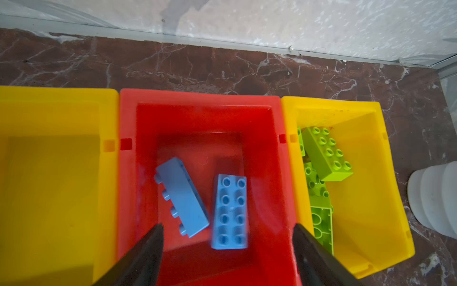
Is the red bin @ (197, 99) located left or right of the gripper in the camera view? -> Left
Given the location of the red bin @ (197, 99), what camera-frame translation (left/right, up/down, forward/back) would bring the tipped brick @ (182, 196) to it? -> Right 18 mm, up 74 mm, back 27 mm
With the gripper heading straight on, would it pass within 10 mm of the studs-up brick @ (230, 210)? Reply YES or NO. -> NO
